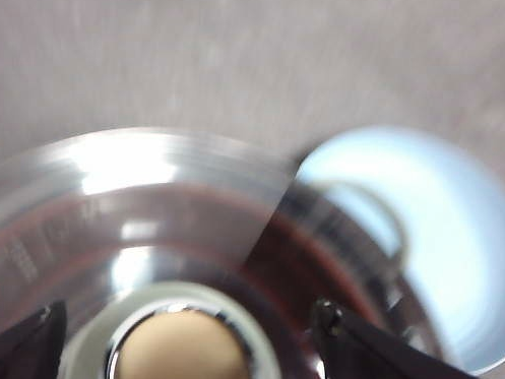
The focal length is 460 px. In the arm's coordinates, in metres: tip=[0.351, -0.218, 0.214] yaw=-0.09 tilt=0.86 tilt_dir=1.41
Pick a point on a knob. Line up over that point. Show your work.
Knob: pixel (178, 378)
Where the gripper would land: (188, 320)
Error right in the picture ≈ -0.003 m
Error up in the picture ≈ -0.016 m
Picture right, in the arm's axes = (cos(yaw), sin(yaw)) = (cos(-0.09), sin(-0.09)) = (0.996, -0.090)
Picture up, in the arm's axes = (-sin(yaw), cos(yaw)) = (0.090, 0.996)
Move = error right × picture right + error up × picture up = -0.003 × (0.996, -0.090) + (-0.016) × (0.090, 0.996) = (-0.004, -0.016) m
Goal = tip + move = (0.351, -0.218) + (-0.004, -0.016) = (0.347, -0.234) m
Length of the move = √((-0.004)² + (-0.016)²) = 0.016 m
Lined up already (within 0.02 m)? 0.016 < 0.02, so yes
